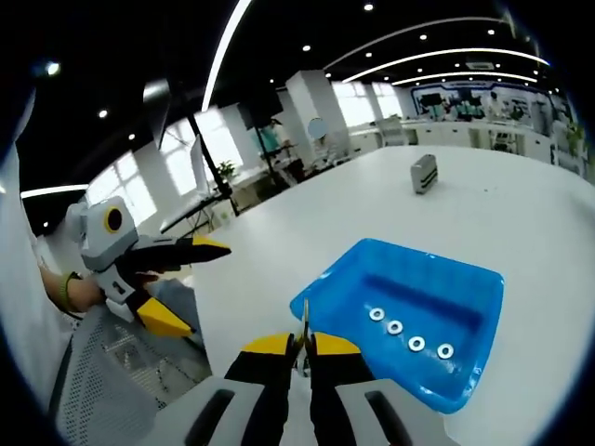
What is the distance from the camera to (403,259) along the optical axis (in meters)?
0.18

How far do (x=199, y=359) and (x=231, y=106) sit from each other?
464.6cm

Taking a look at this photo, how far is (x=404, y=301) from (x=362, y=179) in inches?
19.24

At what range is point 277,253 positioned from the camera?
372 millimetres

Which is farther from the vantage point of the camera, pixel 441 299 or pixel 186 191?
pixel 186 191

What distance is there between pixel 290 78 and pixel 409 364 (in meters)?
4.49

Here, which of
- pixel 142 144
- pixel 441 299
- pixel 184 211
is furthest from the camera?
pixel 142 144

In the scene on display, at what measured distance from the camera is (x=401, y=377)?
115mm

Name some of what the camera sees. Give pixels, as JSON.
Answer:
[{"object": "tweezers", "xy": [304, 321]}]

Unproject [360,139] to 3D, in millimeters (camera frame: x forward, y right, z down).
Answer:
(2879, 1009, -1633)

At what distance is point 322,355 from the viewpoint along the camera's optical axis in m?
0.08

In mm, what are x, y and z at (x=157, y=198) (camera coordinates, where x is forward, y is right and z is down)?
(3178, -2875, -801)

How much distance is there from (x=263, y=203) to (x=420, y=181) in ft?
1.78

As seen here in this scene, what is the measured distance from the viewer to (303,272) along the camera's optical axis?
11.55 inches

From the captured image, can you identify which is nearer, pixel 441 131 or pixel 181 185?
pixel 441 131

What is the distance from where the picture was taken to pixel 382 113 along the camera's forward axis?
478.5cm

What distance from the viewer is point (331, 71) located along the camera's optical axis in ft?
10.95

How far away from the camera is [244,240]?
1.608ft
